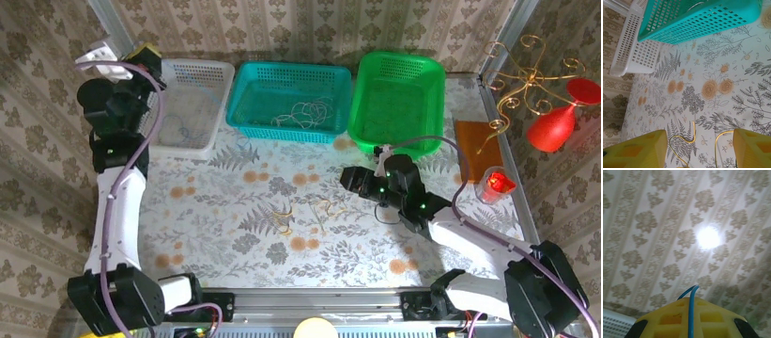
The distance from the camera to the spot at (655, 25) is 42.6 centimetres.
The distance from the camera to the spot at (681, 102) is 34.2 centimetres.
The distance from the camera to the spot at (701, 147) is 26.1 centimetres.
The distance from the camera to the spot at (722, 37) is 28.8 centimetres.
